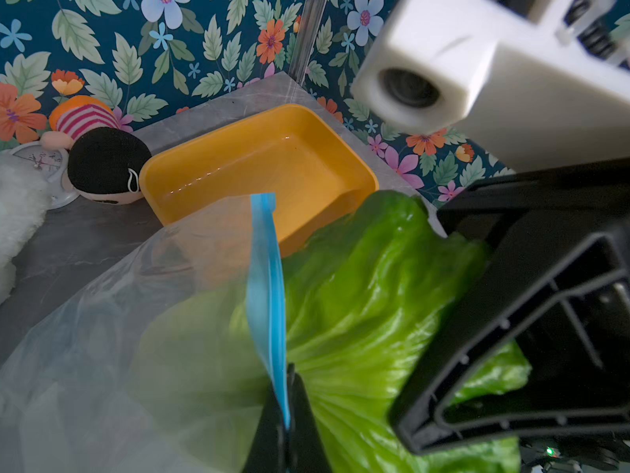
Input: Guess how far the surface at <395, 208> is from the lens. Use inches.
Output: 4.0in
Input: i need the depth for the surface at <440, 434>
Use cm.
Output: 9.0cm
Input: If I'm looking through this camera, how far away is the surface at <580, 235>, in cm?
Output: 7.2cm
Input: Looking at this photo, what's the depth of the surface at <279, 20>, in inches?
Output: 22.6in
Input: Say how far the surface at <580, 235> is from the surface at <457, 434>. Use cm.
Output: 6.6cm
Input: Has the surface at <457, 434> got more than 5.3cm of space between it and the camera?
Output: yes
